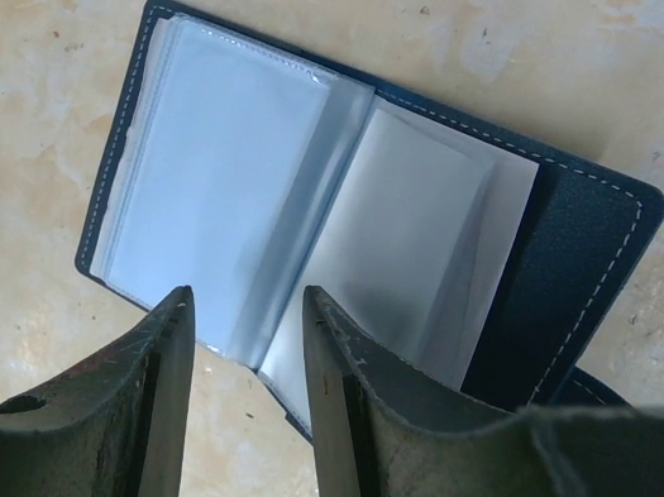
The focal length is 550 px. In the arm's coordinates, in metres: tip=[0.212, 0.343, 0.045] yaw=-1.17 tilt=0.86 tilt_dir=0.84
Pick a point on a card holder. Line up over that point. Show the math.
Card holder: pixel (592, 211)
Spot straight below the gripper: (281, 281)
Error right in the picture ≈ 0.079 m
Error up in the picture ≈ 0.026 m
Picture right, in the arm's axes = (cos(yaw), sin(yaw)) = (cos(-1.17), sin(-1.17)) = (0.390, -0.921)
Picture up, in the arm's axes = (-sin(yaw), cos(yaw)) = (0.921, 0.390)
Move = error right · picture right + error up · picture up = 0.079 · (0.390, -0.921) + 0.026 · (0.921, 0.390) = (0.055, -0.063) m
New position = tip + move = (0.212, 0.343) + (0.055, -0.063) = (0.267, 0.280) m
Length of the move = √(0.055² + (-0.063)²) = 0.084 m
Lined up to begin with (within 0.02 m)? 0.084 ≥ 0.02, so no
